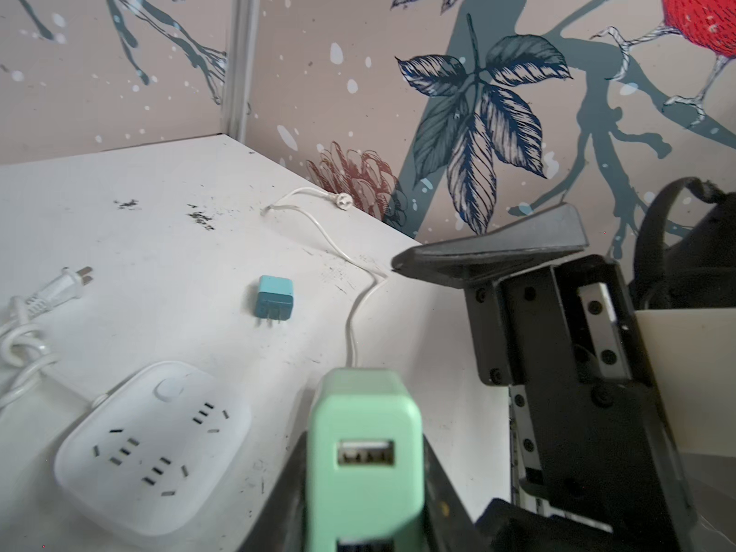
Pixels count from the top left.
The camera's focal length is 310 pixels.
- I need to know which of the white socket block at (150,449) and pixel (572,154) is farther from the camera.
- Pixel (572,154) is deeper.
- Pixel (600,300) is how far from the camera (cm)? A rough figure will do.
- Pixel (600,300) sits about 14 cm away.
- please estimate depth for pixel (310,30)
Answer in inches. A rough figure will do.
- Maybe 23 in.
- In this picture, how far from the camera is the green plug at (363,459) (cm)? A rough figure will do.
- About 7 cm from the camera.
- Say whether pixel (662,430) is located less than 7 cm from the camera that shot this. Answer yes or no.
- no
